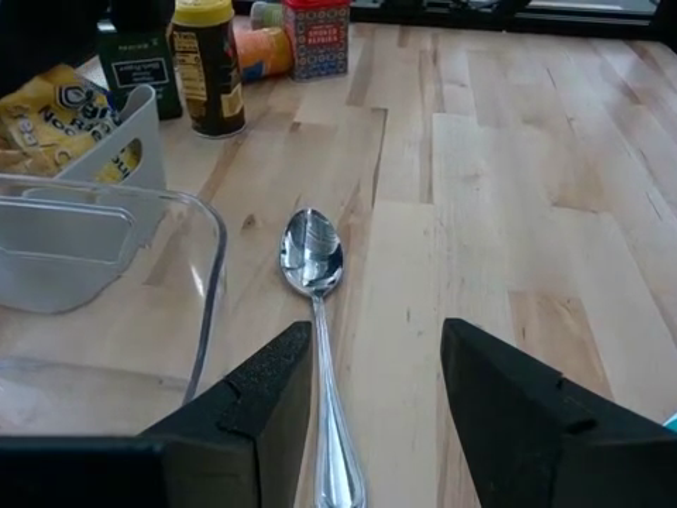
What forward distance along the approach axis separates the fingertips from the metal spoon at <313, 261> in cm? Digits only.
15.6
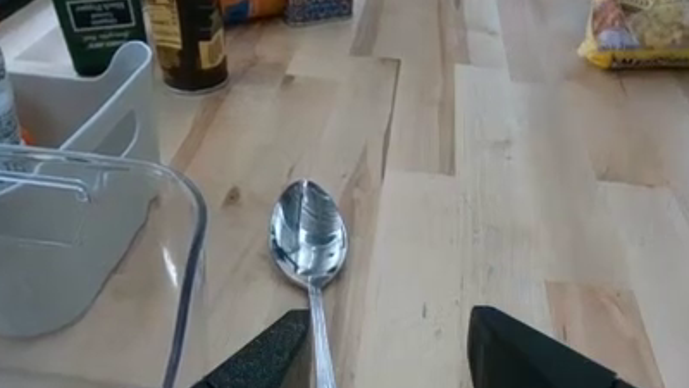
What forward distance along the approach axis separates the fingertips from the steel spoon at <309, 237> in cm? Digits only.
15.9
